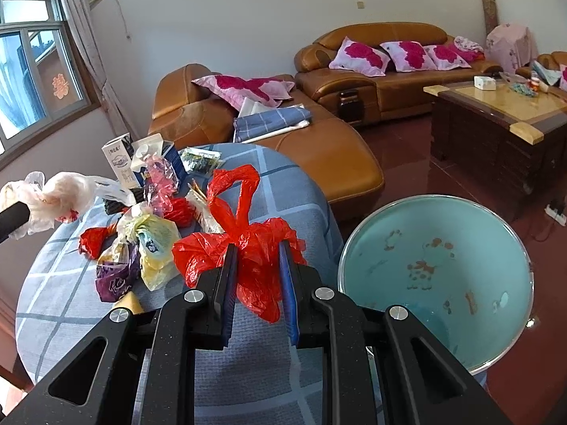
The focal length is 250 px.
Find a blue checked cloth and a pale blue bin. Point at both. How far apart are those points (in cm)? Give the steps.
Blue checked cloth: pixel (250, 126), depth ≈ 118.9 cm
Pale blue bin: pixel (438, 256), depth ≈ 27.3 cm
Gap across the image ≈ 49.1 cm
Depth gap = 118.9 - 27.3 = 91.6 cm
Distance = √(gap across the image² + depth gap²) = √(49.1² + 91.6²) = 103.9 cm
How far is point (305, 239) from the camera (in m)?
0.245
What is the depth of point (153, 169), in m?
0.325
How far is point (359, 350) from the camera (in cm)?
4.9
